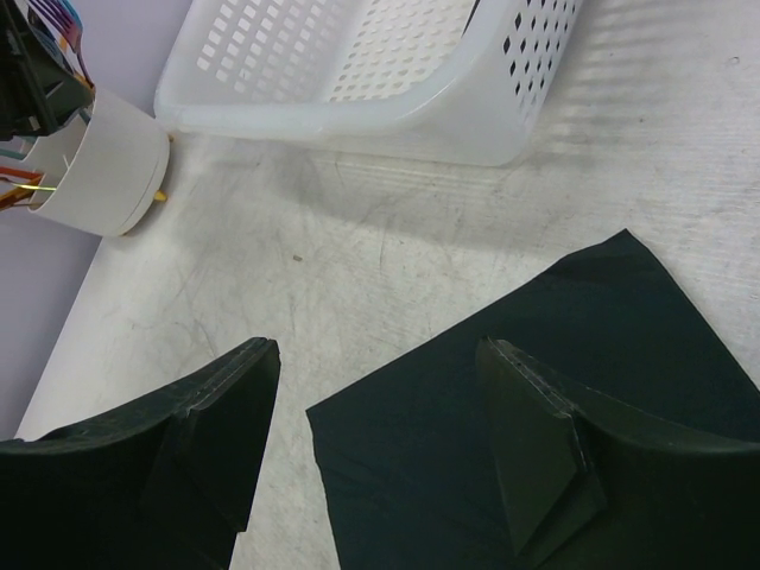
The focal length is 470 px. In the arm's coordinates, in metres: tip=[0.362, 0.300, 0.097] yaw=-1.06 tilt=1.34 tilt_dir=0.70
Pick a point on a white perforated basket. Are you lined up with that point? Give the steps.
White perforated basket: at (386, 77)
Where the gripper would land if it went straight down: (494, 385)
Error right in the image: about -0.056 m
Error up in the image: about 0.221 m
Image right, in the arm's axes = (cos(yaw), sin(yaw)) = (cos(-1.06), sin(-1.06)) = (0.489, -0.872)
Image up, in the arm's axes = (-sin(yaw), cos(yaw)) = (0.872, 0.489)
Move = error right * image right + error up * image up = -0.056 * (0.489, -0.872) + 0.221 * (0.872, 0.489) = (0.165, 0.157) m
Goal = tip + move = (0.362, 0.300) + (0.165, 0.157) = (0.527, 0.457) m
Distance to move = sqrt(0.165^2 + 0.157^2) = 0.228 m
Lined up (within 0.02 m)? 0.228 >= 0.02, so no
